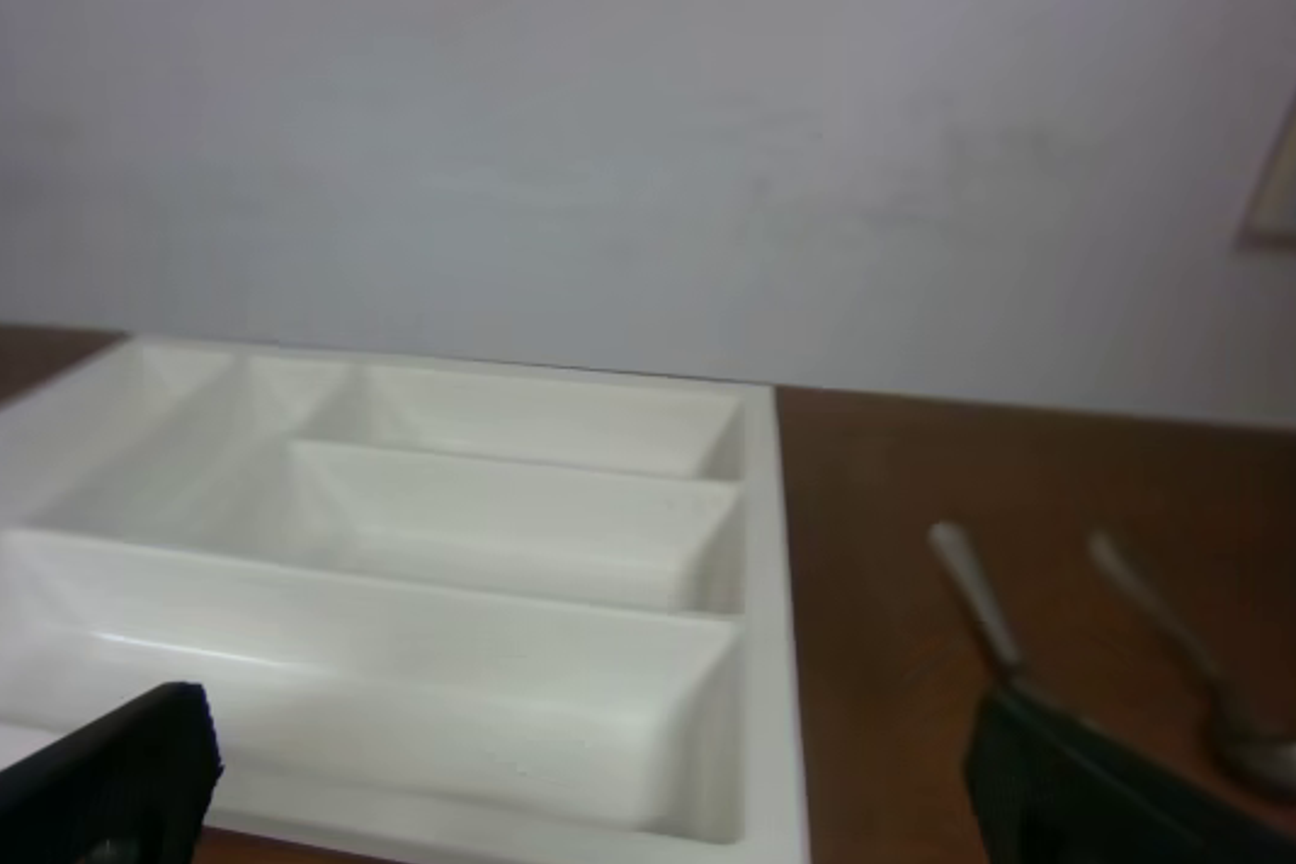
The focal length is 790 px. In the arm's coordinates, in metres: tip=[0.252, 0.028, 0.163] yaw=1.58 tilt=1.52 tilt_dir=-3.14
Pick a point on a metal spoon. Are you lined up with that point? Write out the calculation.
Metal spoon: at (1294, 768)
Going straight down, the gripper lands: below the image
Error right in the image ≈ 0.281 m
Error up in the image ≈ 0.141 m
Image right, in the arm's axes = (cos(yaw), sin(yaw)) = (cos(1.58), sin(1.58)) = (-0.009, 1.000)
Image up, in the arm's axes = (-sin(yaw), cos(yaw)) = (-1.000, -0.009)
Move = error right × image right + error up × image up = 0.281 × (-0.009, 1.000) + 0.141 × (-1.000, -0.009) = (-0.144, 0.280) m
Target = tip + move = (0.252, 0.028) + (-0.144, 0.280) = (0.108, 0.308) m
Length of the move = √((-0.144)² + 0.280²) = 0.315 m
Lined up (within 0.02 m)? 0.315 ≥ 0.02, so no
